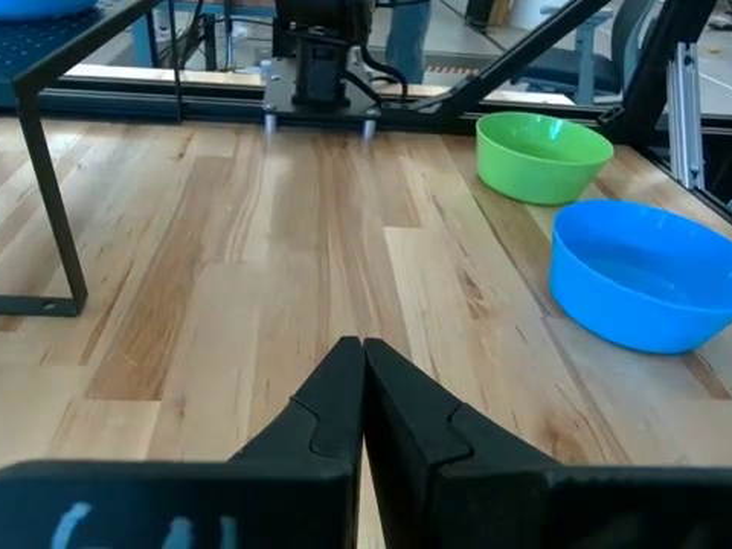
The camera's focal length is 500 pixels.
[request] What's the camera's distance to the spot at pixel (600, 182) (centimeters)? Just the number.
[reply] 51
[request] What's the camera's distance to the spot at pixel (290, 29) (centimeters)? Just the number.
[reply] 50
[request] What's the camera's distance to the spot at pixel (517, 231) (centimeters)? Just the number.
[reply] 41
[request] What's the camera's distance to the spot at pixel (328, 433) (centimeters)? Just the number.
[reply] 6
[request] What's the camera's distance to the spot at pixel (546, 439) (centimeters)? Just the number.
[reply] 25
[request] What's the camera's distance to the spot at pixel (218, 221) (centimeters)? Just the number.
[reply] 37
